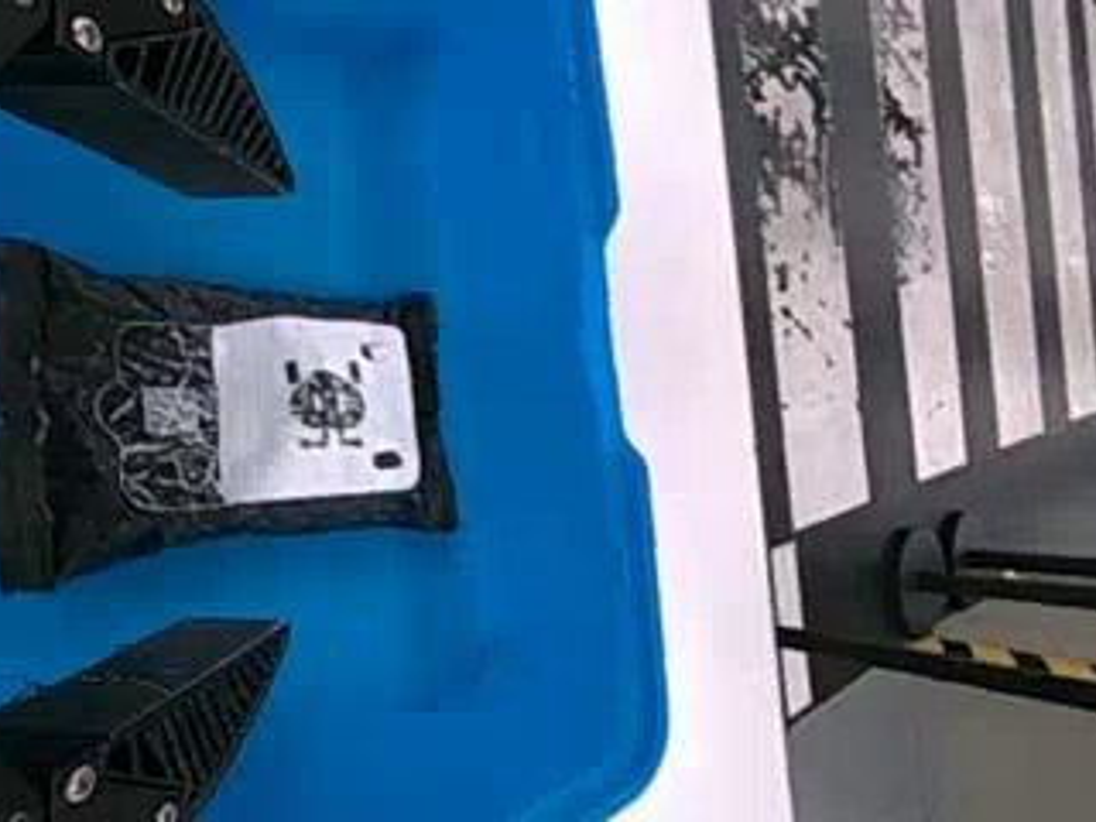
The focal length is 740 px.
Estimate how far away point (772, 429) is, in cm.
178.2
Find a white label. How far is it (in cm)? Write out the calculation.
Pixel: (313, 375)
Endpoints: (311, 320), (321, 495)
Size in pixels = √((321 - 311)² + (495 - 320)²) = 175 px
Real size ≈ 6.1 cm
Depth = focal length · real size / size in pixels = 740 · 6.1 / 175 = 25.8 cm
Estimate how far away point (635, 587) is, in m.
0.262
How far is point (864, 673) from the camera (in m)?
1.999
